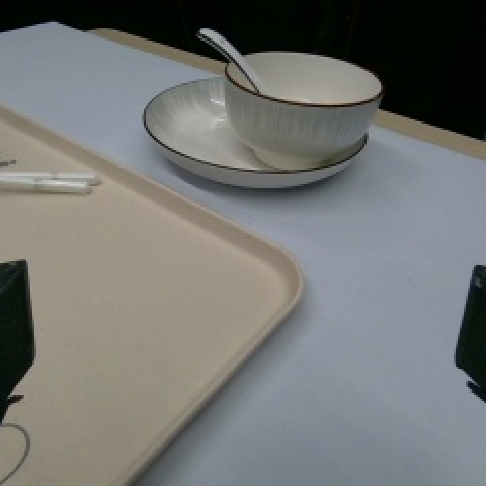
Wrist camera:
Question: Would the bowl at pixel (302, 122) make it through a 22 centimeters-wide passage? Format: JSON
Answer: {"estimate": true}

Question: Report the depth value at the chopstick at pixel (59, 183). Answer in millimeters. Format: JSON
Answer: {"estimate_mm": 314}

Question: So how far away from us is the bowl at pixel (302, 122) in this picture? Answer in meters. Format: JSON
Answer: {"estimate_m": 0.284}

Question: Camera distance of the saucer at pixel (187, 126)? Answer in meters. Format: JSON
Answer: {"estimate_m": 0.382}

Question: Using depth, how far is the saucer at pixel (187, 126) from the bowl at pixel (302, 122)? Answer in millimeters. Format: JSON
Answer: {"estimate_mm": 127}

